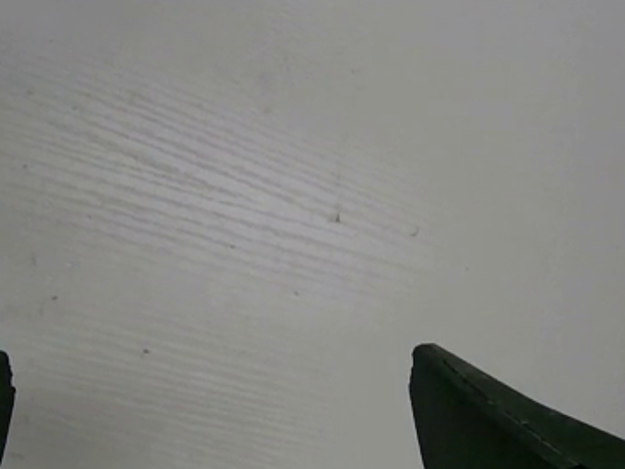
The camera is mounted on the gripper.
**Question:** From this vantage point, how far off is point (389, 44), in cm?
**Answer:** ~31.9 cm

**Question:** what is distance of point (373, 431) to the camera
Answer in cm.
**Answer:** ~30.3 cm

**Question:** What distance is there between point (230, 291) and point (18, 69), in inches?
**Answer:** ~4.8 in

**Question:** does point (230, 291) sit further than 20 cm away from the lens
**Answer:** yes

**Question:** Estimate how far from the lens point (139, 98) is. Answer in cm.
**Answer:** ~27.7 cm

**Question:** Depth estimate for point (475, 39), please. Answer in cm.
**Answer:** ~33.5 cm

